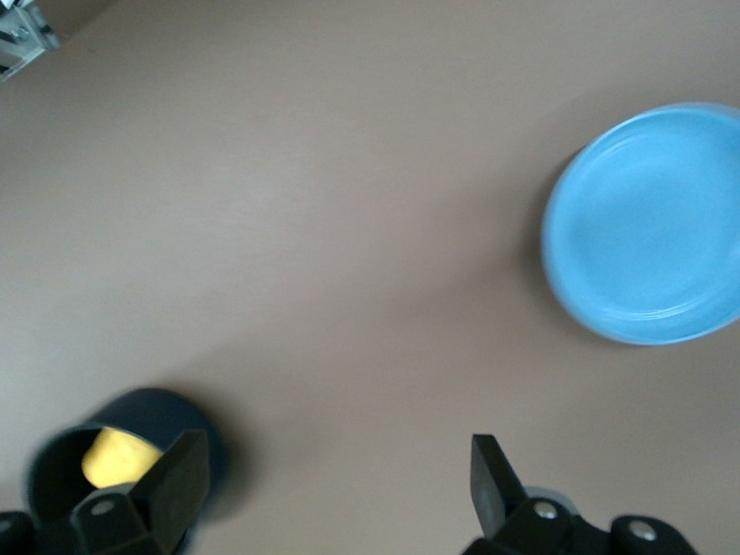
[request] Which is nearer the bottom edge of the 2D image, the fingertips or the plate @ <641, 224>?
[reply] the fingertips
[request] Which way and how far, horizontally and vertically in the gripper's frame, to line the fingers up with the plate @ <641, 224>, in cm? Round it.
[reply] 25cm to the right, 8cm up
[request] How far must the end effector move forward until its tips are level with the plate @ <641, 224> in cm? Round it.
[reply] 24cm
